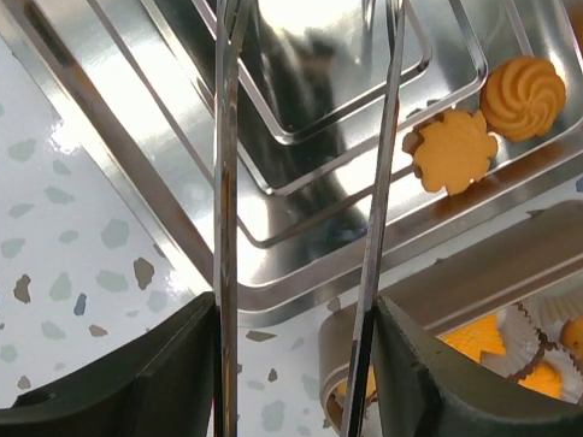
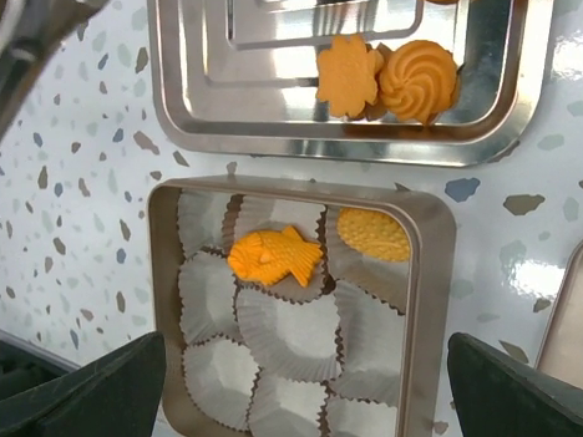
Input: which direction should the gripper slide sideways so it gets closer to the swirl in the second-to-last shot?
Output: right
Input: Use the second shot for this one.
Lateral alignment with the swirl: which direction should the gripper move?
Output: right
